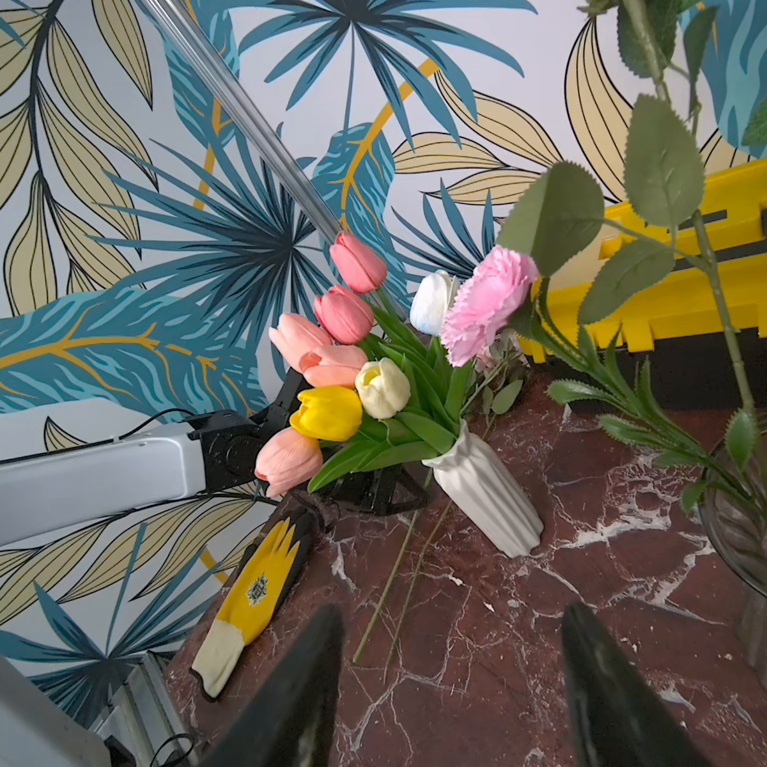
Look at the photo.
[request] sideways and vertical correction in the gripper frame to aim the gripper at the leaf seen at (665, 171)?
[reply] 8.9 cm right, 7.9 cm up
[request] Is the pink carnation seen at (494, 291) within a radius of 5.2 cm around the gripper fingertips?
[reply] no
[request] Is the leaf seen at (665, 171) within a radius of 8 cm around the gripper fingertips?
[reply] no
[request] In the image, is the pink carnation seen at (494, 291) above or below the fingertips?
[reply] above
